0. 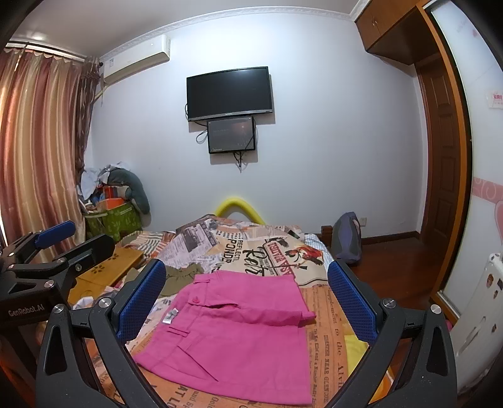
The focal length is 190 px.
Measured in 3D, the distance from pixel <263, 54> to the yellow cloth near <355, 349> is 2.0m.
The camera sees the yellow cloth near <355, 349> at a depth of 0.3m.
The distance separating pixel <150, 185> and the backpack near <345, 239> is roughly 1.9m.
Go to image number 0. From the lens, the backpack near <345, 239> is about 1.5m away.
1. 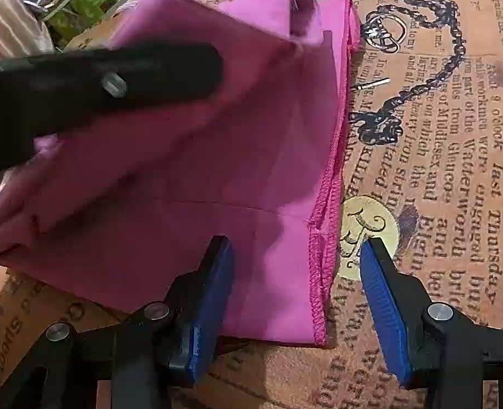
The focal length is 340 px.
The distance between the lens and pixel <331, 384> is 0.1m.
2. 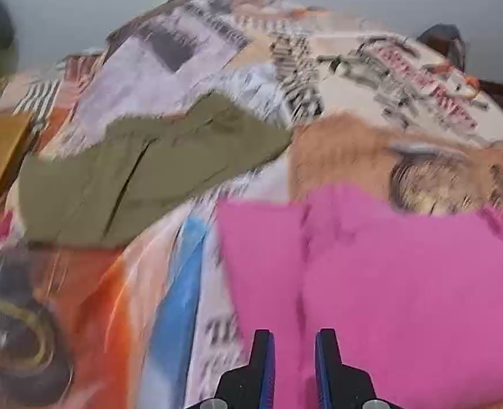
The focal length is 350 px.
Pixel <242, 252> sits 0.2m from the camera.
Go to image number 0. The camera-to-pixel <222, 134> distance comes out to 1.5m.
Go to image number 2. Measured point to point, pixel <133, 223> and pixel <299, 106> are 0.2m apart.
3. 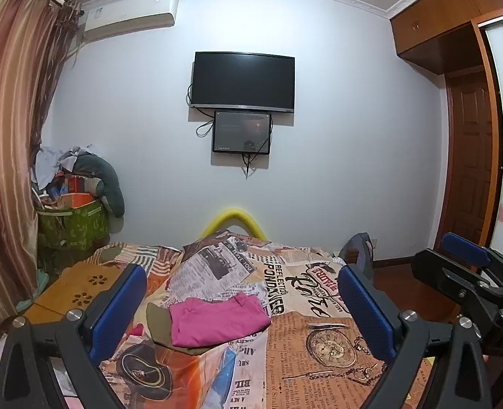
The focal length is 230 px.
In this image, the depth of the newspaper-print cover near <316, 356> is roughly 0.4m.
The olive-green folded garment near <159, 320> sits 0.5m from the camera.
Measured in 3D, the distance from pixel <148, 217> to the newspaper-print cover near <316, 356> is 1.6m.
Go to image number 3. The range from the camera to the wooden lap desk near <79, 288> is 0.6m.
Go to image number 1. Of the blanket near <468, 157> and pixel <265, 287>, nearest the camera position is pixel <265, 287>.
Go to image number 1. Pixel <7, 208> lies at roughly 0.1m from the camera.
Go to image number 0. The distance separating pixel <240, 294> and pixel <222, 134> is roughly 1.4m.
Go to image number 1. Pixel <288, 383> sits 0.1m from the camera.
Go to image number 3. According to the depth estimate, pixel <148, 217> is 1.7m from the camera.
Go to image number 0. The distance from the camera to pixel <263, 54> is 1.4m.
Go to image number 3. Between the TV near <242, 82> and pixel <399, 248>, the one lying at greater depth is pixel <399, 248>.
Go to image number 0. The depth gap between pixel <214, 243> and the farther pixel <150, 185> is 0.9m.
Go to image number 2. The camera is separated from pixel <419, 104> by 0.5m.
